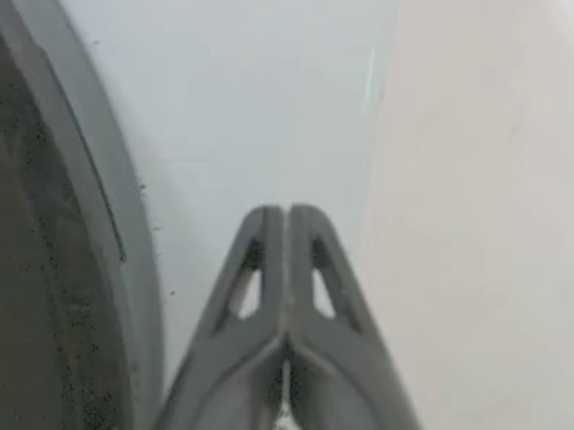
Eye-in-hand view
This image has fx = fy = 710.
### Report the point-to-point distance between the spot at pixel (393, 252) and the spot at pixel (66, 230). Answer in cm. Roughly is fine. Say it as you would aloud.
Sixty centimetres.

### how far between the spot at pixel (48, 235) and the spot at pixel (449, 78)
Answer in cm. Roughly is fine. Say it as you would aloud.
Fifty-seven centimetres.

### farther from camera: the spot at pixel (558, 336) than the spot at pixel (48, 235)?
Yes.

